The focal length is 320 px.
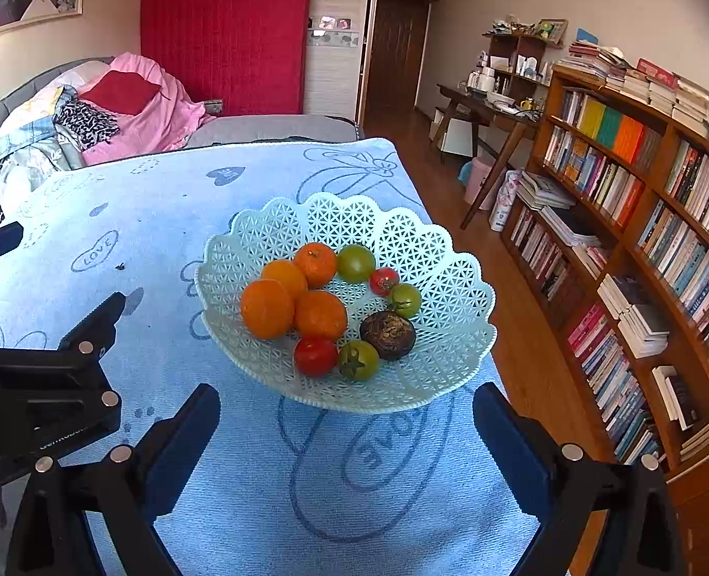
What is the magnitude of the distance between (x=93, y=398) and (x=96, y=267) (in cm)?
28.4

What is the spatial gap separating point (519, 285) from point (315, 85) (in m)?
2.736

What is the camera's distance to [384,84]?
4.449 meters

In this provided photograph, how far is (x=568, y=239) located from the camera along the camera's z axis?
1.213m

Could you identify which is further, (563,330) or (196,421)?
(563,330)

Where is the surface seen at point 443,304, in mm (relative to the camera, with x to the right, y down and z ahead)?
(74, 13, 256)

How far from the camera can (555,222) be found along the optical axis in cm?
130.9

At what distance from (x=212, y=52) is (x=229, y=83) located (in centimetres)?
39.9

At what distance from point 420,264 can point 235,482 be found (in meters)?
0.231

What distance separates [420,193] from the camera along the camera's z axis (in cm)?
211.7

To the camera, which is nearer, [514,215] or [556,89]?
[556,89]

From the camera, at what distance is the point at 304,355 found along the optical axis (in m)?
0.194

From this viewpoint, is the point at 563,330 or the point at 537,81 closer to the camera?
the point at 563,330

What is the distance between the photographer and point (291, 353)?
0.698 ft

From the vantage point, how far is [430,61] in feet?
12.597

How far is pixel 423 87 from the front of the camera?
4.211 metres

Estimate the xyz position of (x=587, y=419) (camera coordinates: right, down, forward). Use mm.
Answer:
(951, 518, 941)

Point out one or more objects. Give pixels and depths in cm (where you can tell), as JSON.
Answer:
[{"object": "bookshelf", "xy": [650, 205]}, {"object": "basket", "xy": [428, 249], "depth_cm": 28.3}]
